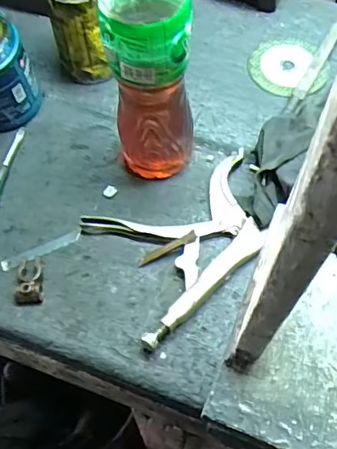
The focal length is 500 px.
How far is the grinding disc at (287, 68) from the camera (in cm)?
62.7
